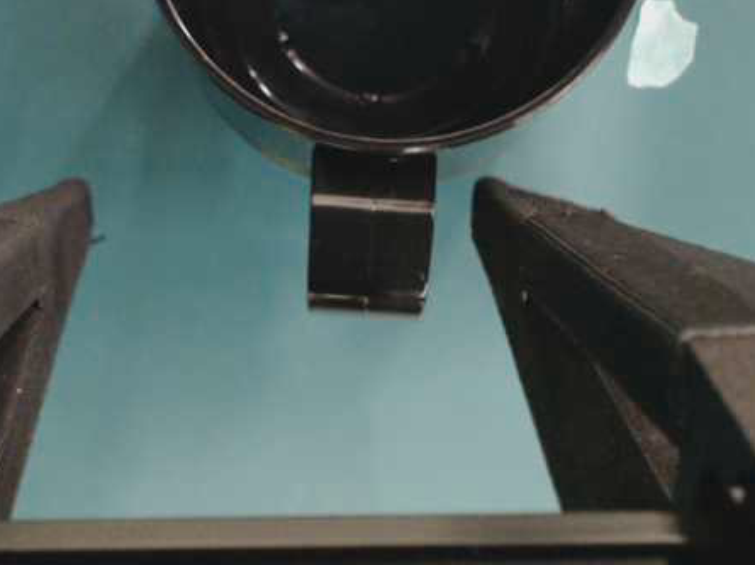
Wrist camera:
**The handle at (369, 229) — how wide is it in reality? (in m) Format: JSON**
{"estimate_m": 0.017}

**The handle at (369, 229) — depth? (in m) Format: JSON**
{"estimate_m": 0.145}

